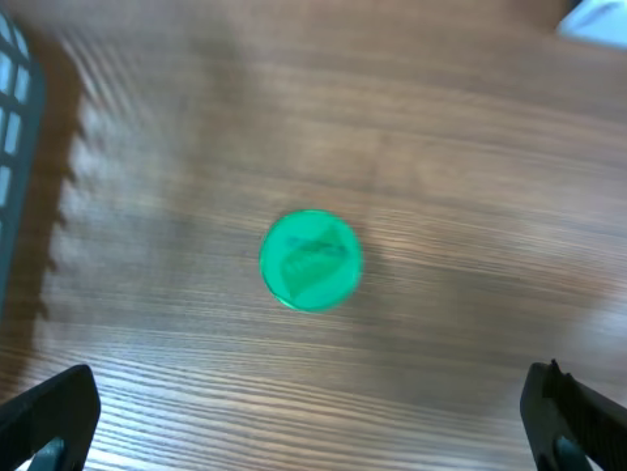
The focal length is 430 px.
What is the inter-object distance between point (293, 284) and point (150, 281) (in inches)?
5.54

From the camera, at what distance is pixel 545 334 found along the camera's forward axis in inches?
14.84

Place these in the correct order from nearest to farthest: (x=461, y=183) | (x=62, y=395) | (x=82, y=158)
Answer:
1. (x=62, y=395)
2. (x=82, y=158)
3. (x=461, y=183)

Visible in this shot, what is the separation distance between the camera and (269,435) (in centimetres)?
35.8

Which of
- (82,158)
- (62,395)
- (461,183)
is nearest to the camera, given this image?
(62,395)

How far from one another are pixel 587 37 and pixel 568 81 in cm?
4.0

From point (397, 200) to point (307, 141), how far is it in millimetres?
91

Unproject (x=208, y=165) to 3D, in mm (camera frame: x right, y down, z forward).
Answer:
(-86, -57, 347)

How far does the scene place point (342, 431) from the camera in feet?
1.193

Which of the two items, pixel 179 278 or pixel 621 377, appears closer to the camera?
pixel 179 278

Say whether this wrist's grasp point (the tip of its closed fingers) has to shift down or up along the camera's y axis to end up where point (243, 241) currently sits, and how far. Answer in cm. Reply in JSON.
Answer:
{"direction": "up", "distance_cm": 2.9}

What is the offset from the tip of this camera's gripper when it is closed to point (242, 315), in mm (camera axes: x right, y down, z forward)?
(-58, 33, 257)

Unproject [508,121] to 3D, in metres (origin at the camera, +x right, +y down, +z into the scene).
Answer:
(0.170, -0.099, 0.368)

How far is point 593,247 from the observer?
0.378 metres

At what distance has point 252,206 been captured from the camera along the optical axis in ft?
1.151

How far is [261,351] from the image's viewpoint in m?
0.355

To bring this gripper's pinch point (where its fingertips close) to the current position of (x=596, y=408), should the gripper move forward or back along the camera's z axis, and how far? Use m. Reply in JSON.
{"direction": "back", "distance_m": 0.024}

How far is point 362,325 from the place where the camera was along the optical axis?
36.2 cm

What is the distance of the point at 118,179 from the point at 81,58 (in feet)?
0.331

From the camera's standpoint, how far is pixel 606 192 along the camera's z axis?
37.8 cm

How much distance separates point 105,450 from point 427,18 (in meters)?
0.451

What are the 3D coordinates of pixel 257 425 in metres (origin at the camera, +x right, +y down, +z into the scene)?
(-0.047, 0.161, 0.357)

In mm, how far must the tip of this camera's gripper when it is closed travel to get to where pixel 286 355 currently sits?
271

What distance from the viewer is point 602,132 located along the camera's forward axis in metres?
0.376

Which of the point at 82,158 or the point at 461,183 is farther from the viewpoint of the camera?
the point at 461,183

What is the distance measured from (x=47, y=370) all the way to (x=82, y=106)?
0.706ft

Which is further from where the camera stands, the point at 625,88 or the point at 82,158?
the point at 625,88
